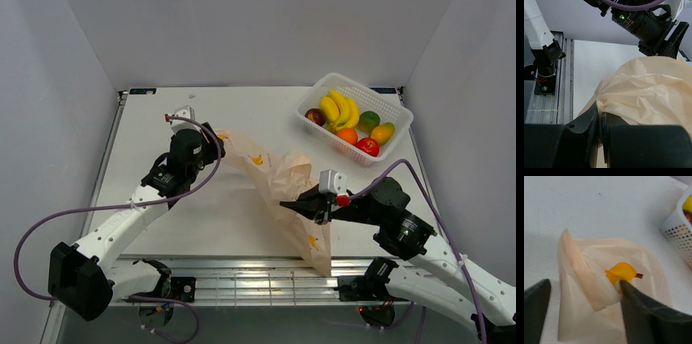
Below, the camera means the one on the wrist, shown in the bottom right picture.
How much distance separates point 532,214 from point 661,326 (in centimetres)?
35.8

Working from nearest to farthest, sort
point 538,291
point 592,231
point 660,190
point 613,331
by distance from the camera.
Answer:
point 538,291 < point 613,331 < point 592,231 < point 660,190

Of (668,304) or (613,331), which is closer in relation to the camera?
(613,331)

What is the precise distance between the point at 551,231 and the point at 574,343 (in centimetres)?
23.6

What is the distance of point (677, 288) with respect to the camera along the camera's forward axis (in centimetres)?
49.7

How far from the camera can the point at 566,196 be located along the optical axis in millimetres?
398

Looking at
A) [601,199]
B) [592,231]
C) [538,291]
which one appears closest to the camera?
[538,291]

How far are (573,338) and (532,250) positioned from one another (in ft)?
0.63

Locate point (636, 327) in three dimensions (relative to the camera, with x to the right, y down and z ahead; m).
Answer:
(0.016, 0.038, 0.095)

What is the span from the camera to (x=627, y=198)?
490 mm

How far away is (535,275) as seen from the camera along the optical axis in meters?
0.32

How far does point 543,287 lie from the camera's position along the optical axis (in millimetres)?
126

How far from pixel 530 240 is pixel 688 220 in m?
0.39

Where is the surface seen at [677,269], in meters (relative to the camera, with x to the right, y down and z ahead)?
(0.201, 0.029, 0.515)

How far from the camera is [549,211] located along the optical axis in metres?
0.37

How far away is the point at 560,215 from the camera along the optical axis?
380 mm

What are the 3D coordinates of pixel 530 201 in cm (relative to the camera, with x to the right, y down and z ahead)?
(-16.7, -12.6, 35.2)

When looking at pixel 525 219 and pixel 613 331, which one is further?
pixel 613 331

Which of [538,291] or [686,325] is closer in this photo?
[686,325]

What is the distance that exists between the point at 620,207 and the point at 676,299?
0.971 ft

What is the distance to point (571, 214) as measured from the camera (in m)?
0.39

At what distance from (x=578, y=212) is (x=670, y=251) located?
289mm

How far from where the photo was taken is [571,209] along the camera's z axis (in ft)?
1.30
